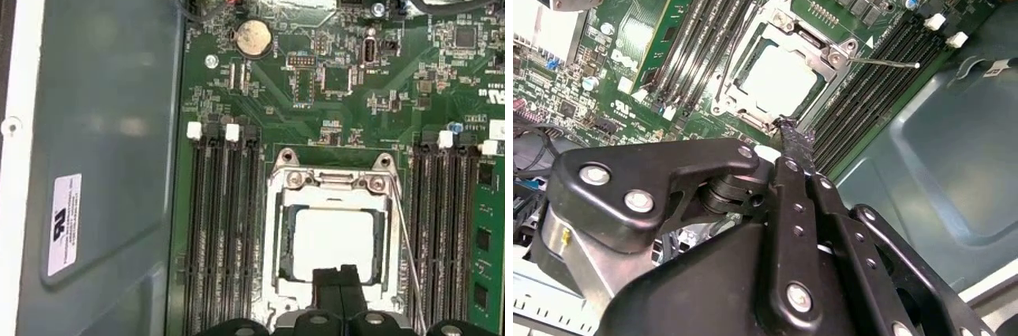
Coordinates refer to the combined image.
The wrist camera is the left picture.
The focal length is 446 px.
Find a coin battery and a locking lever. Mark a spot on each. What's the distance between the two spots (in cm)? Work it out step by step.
Coin battery: pixel (251, 37), depth ~ 25.0 cm
Locking lever: pixel (410, 251), depth ~ 24.4 cm
Difference in the image plane ~ 14.8 cm
Depth difference = 25.0 - 24.4 = 0.6 cm
Distance = sqrt(difference in the image plane**2 + depth difference**2) = sqrt(14.8**2 + 0.6**2) = 14.8 cm
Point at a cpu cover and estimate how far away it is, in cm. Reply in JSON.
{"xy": [330, 182], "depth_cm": 24.6}
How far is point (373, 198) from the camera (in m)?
0.24
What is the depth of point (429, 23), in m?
0.26
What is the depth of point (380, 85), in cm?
25.5
